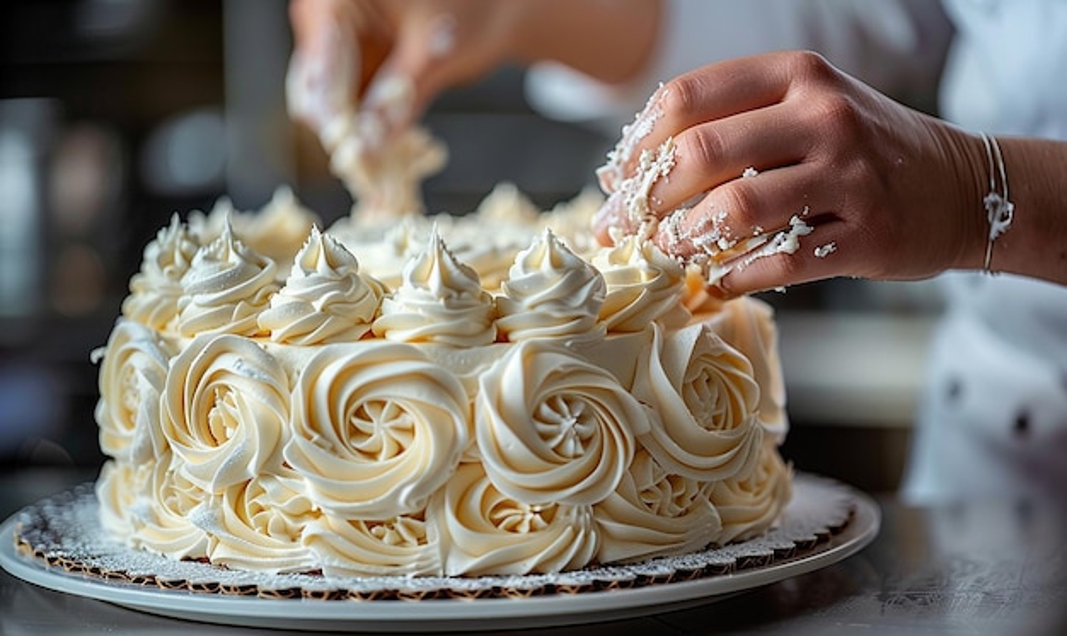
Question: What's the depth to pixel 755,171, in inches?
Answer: Estimated at 28.2 in.

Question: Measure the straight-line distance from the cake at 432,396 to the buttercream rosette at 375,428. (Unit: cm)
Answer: roughly 2.3 cm

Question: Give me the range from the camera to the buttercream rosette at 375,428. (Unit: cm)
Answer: Approximately 69.6 cm.

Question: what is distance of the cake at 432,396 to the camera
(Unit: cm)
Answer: 68.9 cm.

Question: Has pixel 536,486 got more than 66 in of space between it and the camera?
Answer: no

